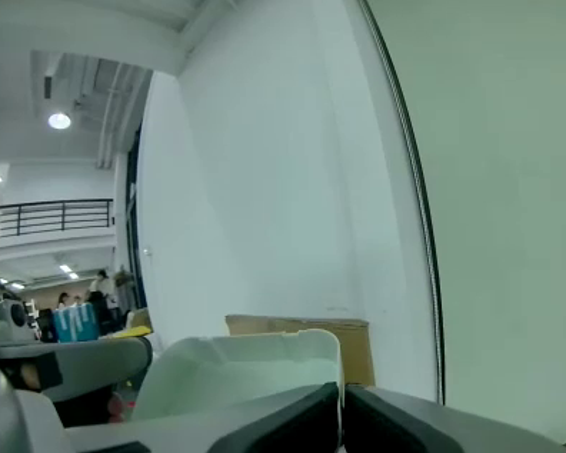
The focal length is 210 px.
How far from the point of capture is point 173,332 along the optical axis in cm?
144.9

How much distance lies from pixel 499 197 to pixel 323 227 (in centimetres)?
43.9

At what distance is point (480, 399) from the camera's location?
0.950 ft

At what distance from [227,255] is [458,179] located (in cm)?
78.2

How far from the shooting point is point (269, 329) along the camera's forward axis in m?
0.600

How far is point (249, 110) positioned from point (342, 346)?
81.1 cm

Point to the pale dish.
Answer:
[245,366]

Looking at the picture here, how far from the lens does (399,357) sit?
0.317 metres

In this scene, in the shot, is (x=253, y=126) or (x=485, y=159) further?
(x=253, y=126)

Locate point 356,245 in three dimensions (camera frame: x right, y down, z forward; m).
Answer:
(0.143, 0.034, 0.406)

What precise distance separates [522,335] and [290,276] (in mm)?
629

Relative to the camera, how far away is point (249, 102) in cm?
78.7

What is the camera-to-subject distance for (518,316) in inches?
10.94

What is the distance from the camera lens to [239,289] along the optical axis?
0.766 metres

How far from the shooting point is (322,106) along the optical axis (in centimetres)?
54.1

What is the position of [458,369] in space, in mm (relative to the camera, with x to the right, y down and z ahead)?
(443, 367, 356)

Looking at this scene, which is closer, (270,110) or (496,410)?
(496,410)

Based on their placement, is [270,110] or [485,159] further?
[270,110]
